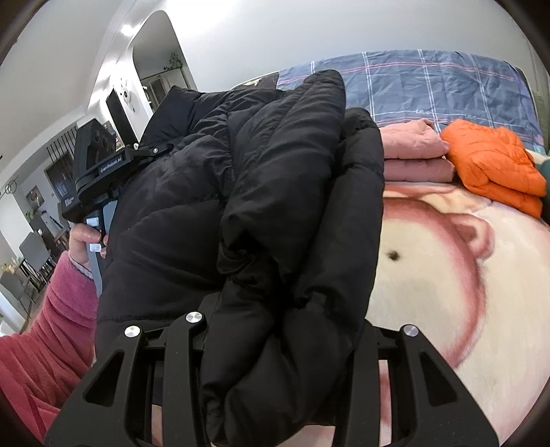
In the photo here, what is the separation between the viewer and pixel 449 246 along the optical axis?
21.7 centimetres

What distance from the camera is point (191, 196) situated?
130mm

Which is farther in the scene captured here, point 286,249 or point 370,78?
point 370,78

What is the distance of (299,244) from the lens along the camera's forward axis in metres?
0.08

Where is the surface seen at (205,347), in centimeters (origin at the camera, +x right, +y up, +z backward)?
(-2.5, -4.4, -6.3)

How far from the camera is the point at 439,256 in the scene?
0.21 metres

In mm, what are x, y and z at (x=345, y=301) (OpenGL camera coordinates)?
(24, -27, -66)

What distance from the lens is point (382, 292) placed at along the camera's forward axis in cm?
21.8

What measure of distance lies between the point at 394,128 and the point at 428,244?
0.31 metres

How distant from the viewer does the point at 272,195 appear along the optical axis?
76mm

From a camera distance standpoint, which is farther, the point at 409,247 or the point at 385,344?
the point at 409,247

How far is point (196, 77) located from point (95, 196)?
1971 millimetres

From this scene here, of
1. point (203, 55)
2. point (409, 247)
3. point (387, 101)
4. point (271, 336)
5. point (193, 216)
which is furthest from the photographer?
point (203, 55)

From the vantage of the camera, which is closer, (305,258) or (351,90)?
(305,258)

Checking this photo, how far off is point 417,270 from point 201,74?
6.789 ft

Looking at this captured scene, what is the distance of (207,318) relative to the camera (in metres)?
0.08

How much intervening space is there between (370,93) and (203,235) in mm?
1077

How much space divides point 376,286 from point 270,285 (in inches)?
7.90

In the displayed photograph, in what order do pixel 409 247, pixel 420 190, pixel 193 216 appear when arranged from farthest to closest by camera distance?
pixel 420 190, pixel 409 247, pixel 193 216

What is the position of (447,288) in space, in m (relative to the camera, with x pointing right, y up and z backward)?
(0.206, -0.077, -0.179)

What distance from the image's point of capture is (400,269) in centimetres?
23.0

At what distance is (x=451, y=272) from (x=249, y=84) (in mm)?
1475

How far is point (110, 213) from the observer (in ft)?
0.61
